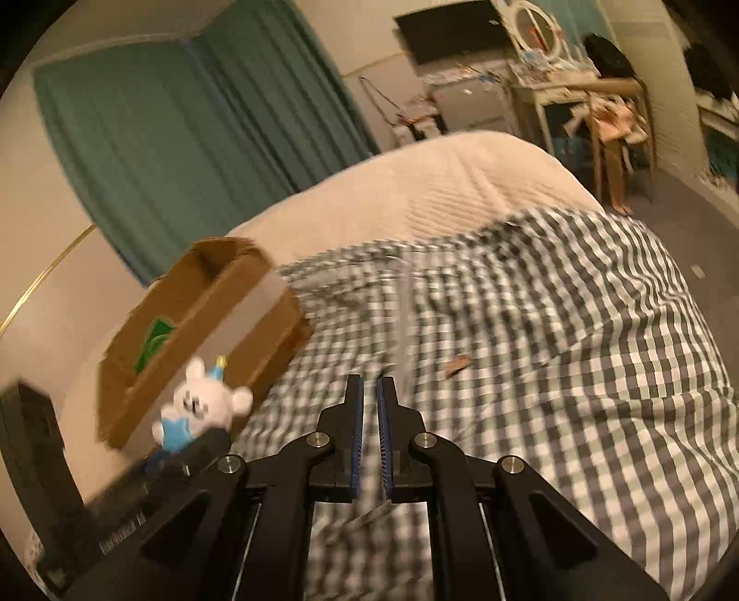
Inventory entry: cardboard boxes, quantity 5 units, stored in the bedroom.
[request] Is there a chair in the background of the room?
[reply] Yes, there is a chair in the background.
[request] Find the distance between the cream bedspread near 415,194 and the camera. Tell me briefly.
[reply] Around 0.411 metres.
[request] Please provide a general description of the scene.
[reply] A black gripper extends over a bed covered with a checked cloth and a cream bedspread. A cardboard box and a small white plush toy are on the left, near green curtains. A desk with a mirror, a chair and a dark screen are visible in the background.
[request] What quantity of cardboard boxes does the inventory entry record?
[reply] The inventory entry records a quantity of 5 units.
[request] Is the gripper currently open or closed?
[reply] Nearly closed, with a narrow gap.
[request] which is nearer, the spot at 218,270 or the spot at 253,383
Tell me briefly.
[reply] The spot at 253,383, by the look of it.
